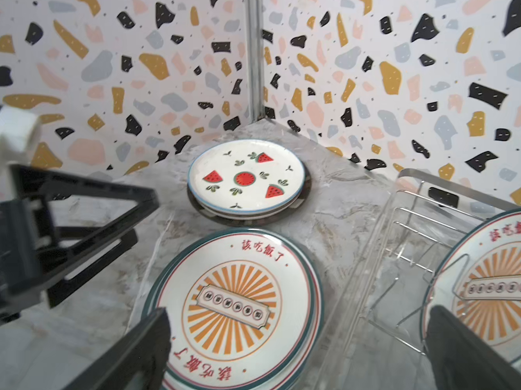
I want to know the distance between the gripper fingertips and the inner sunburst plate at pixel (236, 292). 25.1cm, roughly.
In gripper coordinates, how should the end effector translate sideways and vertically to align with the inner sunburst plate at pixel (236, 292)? The gripper should go 7.4cm left and 17.8cm down.
